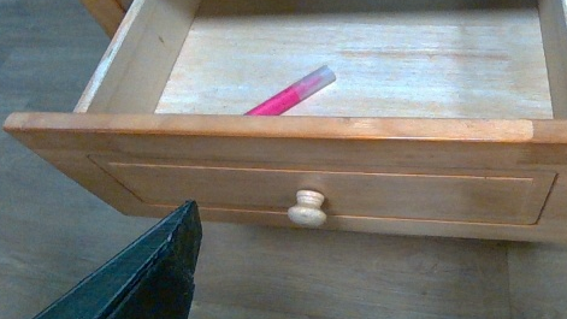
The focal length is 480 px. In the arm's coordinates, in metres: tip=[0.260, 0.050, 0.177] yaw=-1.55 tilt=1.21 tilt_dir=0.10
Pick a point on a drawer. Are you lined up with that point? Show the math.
Drawer: pixel (323, 129)
Spot straight below the gripper: below the image
Error right in the image ≈ -0.041 m
Error up in the image ≈ 0.099 m
Image right, in the arm's axes = (cos(yaw), sin(yaw)) = (cos(-1.55), sin(-1.55)) = (0.021, -1.000)
Image up, in the arm's axes = (-sin(yaw), cos(yaw)) = (1.000, 0.021)
Move = error right * image right + error up * image up = -0.041 * (0.021, -1.000) + 0.099 * (1.000, 0.021) = (0.098, 0.043) m
New position = tip + move = (0.260, 0.050) + (0.098, 0.043) = (0.358, 0.093) m
Length of the move = sqrt(0.098^2 + 0.043^2) = 0.107 m
Lined up (within 0.02 m)? 0.107 >= 0.02, so no
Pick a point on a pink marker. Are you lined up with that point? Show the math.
Pink marker: pixel (290, 92)
Spot straight below the gripper: below the image
Error right in the image ≈ -0.092 m
Error up in the image ≈ 0.203 m
Image right, in the arm's axes = (cos(yaw), sin(yaw)) = (cos(-1.55), sin(-1.55)) = (0.021, -1.000)
Image up, in the arm's axes = (-sin(yaw), cos(yaw)) = (1.000, 0.021)
Move = error right * image right + error up * image up = -0.092 * (0.021, -1.000) + 0.203 * (1.000, 0.021) = (0.201, 0.096) m
New position = tip + move = (0.260, 0.050) + (0.201, 0.096) = (0.461, 0.146) m
Length of the move = sqrt(0.201^2 + 0.096^2) = 0.223 m
Lined up (within 0.02 m)? 0.223 >= 0.02, so no
